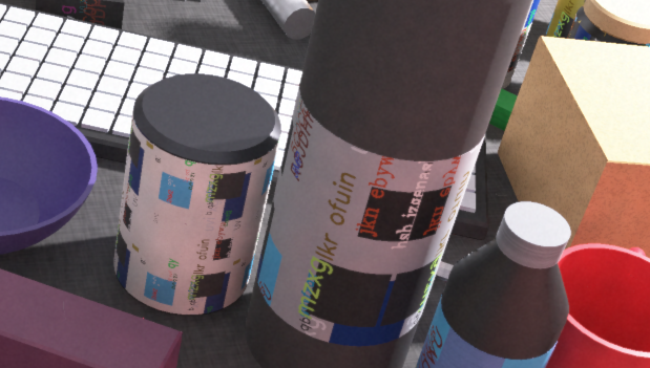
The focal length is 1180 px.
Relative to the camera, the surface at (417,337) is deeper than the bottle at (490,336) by 13 cm.
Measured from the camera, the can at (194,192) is 57 cm away.
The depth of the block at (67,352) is 54 cm.
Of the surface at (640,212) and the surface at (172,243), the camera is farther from the surface at (640,212).
